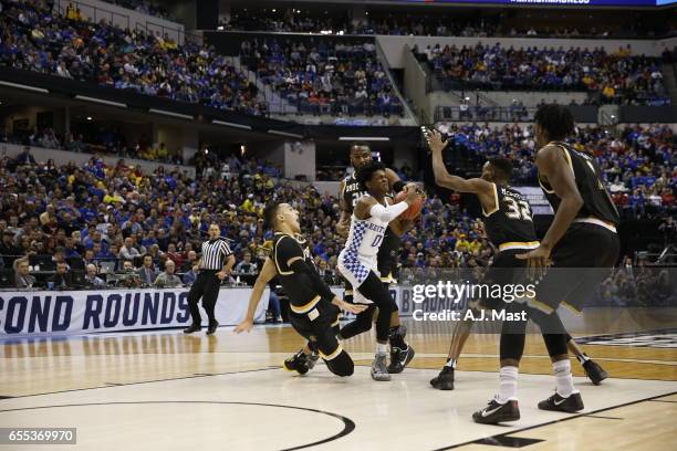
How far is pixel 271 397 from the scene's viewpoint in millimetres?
7156

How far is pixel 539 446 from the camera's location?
16.1 ft

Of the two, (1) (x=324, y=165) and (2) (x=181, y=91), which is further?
(1) (x=324, y=165)

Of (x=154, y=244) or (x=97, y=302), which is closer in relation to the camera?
(x=97, y=302)

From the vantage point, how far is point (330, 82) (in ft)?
138

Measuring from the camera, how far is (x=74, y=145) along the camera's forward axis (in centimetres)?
2894

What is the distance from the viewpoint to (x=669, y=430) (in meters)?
5.29

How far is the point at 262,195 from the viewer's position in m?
32.1

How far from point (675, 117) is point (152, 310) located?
31733 millimetres

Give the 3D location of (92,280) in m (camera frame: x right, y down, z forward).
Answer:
(-4.98, 1.11, 16.92)

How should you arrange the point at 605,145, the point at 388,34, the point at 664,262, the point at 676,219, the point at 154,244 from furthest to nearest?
1. the point at 388,34
2. the point at 605,145
3. the point at 676,219
4. the point at 664,262
5. the point at 154,244

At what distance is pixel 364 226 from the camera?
336 inches

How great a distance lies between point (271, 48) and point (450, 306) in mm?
24419

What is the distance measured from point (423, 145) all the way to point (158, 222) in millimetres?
20633

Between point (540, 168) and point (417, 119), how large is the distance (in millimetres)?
37055

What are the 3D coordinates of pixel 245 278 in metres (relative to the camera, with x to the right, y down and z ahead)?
(-2.29, 1.29, 20.47)

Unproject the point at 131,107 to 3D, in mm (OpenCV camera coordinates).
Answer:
(-7764, -4410, 31328)

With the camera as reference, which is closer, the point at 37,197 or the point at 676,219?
the point at 37,197

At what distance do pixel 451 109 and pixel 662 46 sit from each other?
16250mm

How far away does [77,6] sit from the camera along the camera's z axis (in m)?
34.0

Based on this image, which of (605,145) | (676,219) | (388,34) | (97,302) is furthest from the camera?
(388,34)

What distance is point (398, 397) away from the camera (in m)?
7.07

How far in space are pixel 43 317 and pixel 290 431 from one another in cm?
1184
